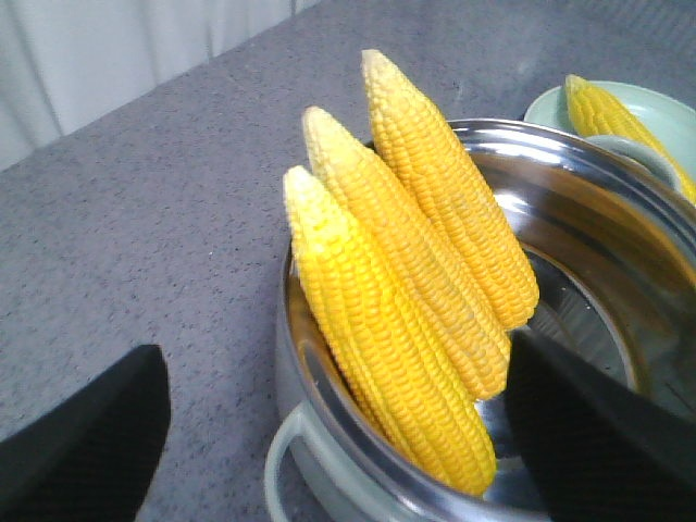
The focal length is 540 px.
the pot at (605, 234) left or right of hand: right
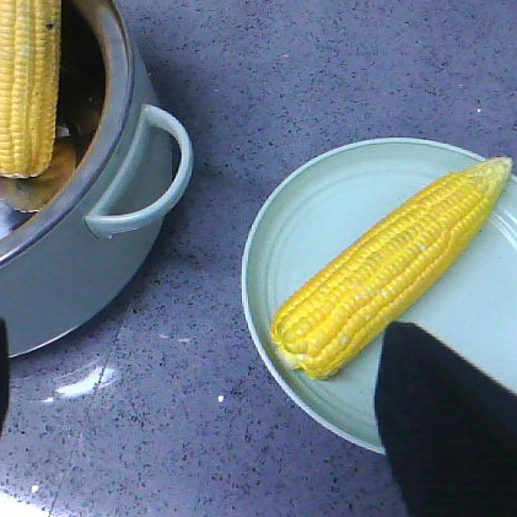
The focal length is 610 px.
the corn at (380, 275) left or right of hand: right
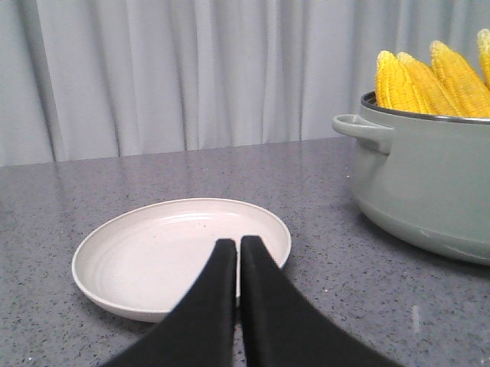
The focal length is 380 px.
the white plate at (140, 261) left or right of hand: left
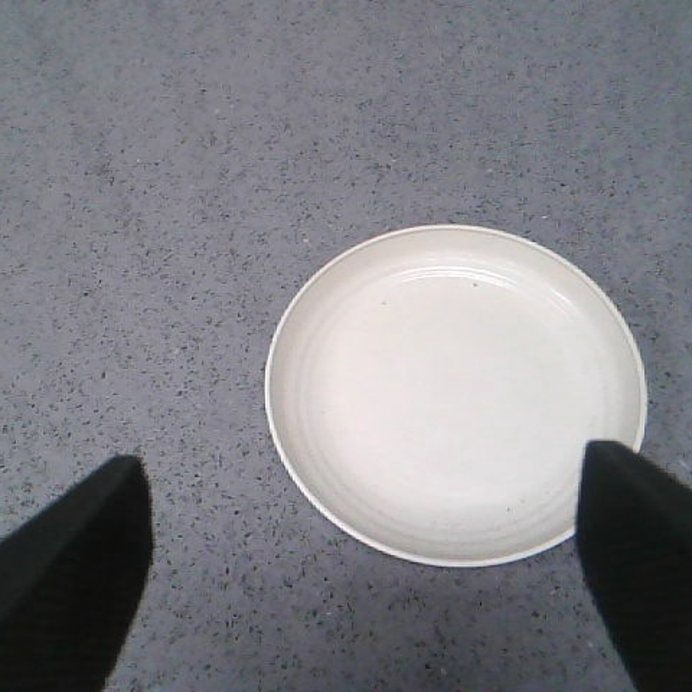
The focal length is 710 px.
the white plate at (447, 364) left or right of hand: right
